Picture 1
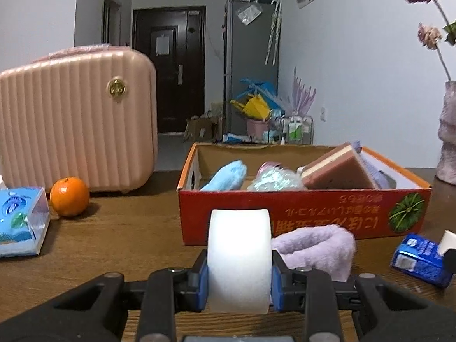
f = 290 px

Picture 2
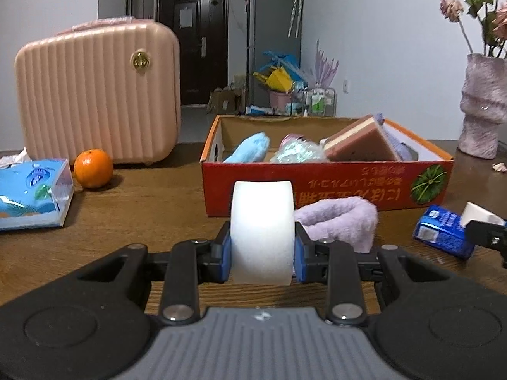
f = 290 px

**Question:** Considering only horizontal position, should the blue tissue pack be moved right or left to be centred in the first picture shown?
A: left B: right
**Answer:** B: right

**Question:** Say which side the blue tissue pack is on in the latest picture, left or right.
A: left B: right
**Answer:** A: left

